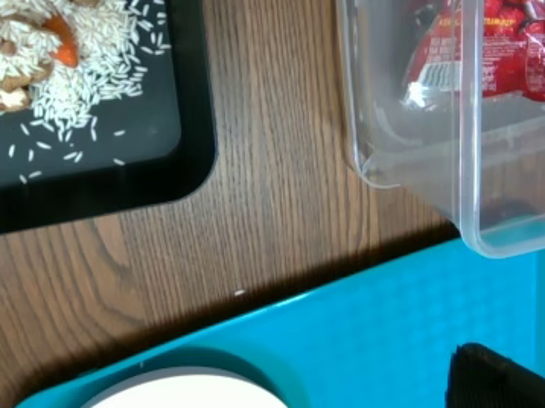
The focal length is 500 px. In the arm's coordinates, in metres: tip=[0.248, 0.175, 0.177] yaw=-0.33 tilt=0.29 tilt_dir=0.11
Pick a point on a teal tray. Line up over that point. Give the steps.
Teal tray: at (346, 347)
Going straight down, the gripper lands at: (125, 140)
Error right in the picture ≈ 0.145 m
Error up in the picture ≈ -0.158 m
Picture right, in the arm's axes = (cos(yaw), sin(yaw)) = (cos(-0.33), sin(-0.33)) = (0.946, -0.324)
Picture up, in the arm's axes = (-sin(yaw), cos(yaw)) = (0.324, 0.946)
Move = error right · picture right + error up · picture up = 0.145 · (0.946, -0.324) + (-0.158) · (0.324, 0.946) = (0.086, -0.196) m
Goal = tip + move = (0.248, 0.175) + (0.086, -0.196) = (0.334, -0.021) m
Length of the move = √(0.086² + (-0.196)²) = 0.214 m
Lined up already (within 0.02 m)? 0.214 ≥ 0.02, so no
